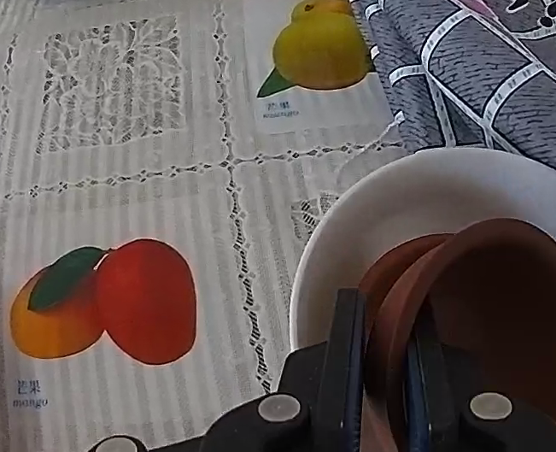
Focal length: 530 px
Input: Along the viewing direction, how far away is the spot at pixel (236, 128), in cm? No need to be exact.
Output: 25 centimetres
Input: Along the viewing direction, how far away is the spot at pixel (114, 125), in cm? No need to be exact.
Output: 25 centimetres
Input: Along the viewing direction, how far away is the spot at pixel (97, 317), in cm? No need to be exact.
Output: 21 centimetres
Input: Along the viewing direction, how far away is the spot at pixel (498, 312), in cm? No need to be exact.
Output: 12 centimetres
Input: Along the viewing direction, how far away is the spot at pixel (179, 328), in cm? No need to be exact.
Output: 21 centimetres
Input: Along the viewing direction, how far away is the spot at pixel (410, 384), in cm? No need to be exact.
Output: 9 centimetres
